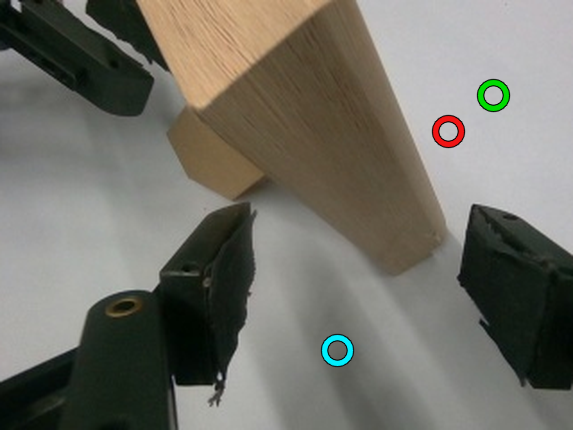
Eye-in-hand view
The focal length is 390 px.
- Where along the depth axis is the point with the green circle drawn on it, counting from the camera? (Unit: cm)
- about 19.9 centimetres
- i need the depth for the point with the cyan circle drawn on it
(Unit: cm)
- about 14.3 centimetres
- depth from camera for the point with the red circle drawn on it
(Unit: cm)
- about 19.0 centimetres
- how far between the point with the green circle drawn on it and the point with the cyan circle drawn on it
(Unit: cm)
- about 15.7 centimetres
